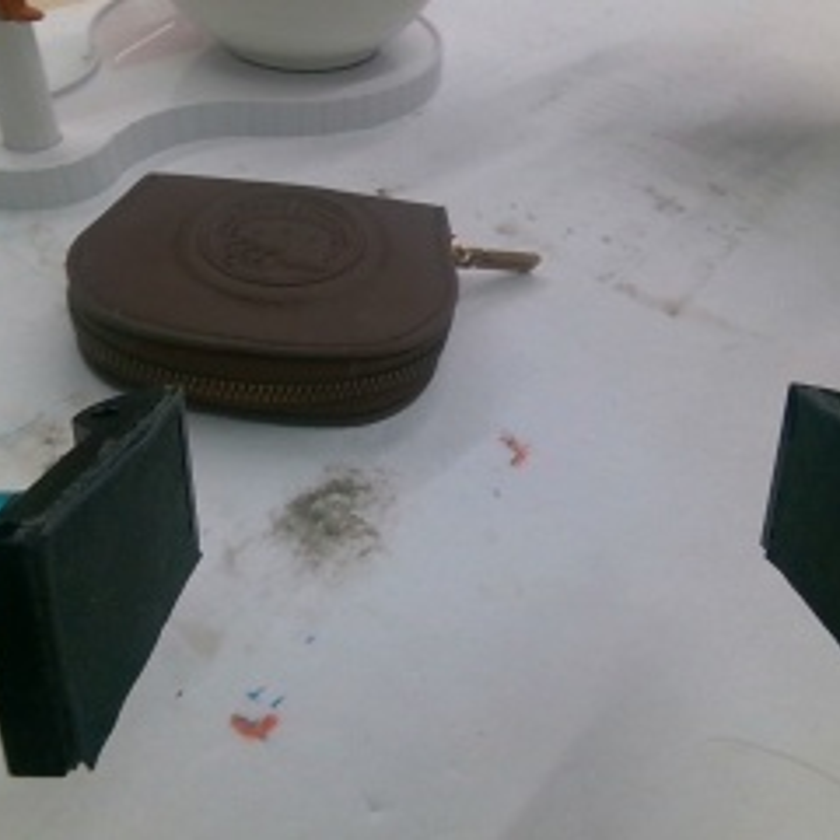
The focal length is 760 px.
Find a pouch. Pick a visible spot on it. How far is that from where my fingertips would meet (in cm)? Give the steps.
Where the fingertips would meet: pixel (478, 470), depth ~ 11.4 cm
Pouch: pixel (264, 295), depth ~ 20.3 cm
Forward = object depth - fingertip depth = 20.3 - 11.4 = 8.9 cm
Right of the fingertips ~ -4.9 cm
Down from the fingertips ~ -4.1 cm
Straight-line distance = sqrt(forward**2 + right**2 + down**2) = sqrt(8.9**2 + (-4.9)**2 + (-4.1)**2) = 11.0 cm
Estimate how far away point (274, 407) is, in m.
0.200
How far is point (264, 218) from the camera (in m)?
0.229
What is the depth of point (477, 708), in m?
0.158
